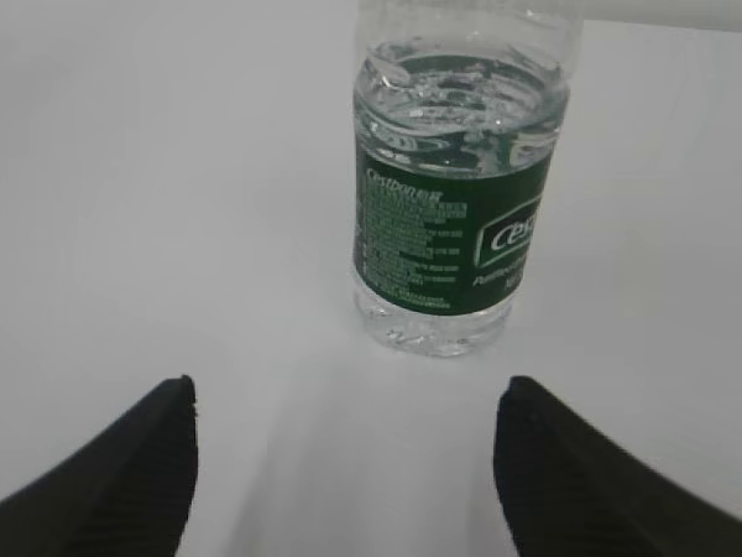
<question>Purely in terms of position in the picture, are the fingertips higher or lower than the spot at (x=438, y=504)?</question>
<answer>Higher.</answer>
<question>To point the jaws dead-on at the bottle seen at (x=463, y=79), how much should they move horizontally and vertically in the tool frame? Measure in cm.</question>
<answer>Right 3.2 cm, up 5.4 cm.</answer>
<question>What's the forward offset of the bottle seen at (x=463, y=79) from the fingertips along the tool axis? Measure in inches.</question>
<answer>2.4 in.</answer>
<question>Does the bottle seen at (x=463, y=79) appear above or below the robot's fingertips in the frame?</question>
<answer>Above.</answer>
